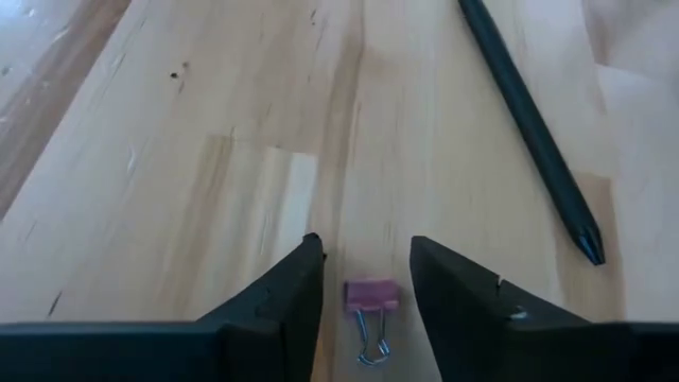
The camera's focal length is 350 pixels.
(1) How far must the arm move sideways so the gripper is aligned with the dark pen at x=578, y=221? In m, please. Return JSON. Count right as positive.
Solution: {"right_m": 0.080}
(2) How far must the jaws travel forward to reach the level of the dark pen? In m, please. Return JSON.
Solution: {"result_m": 0.022}
(3) Compute the up-down displacement of the small pink binder clip from the gripper's pointing axis in the gripper frame. In m, please. Return JSON. Use signs: + is up.
Solution: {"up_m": -0.012}
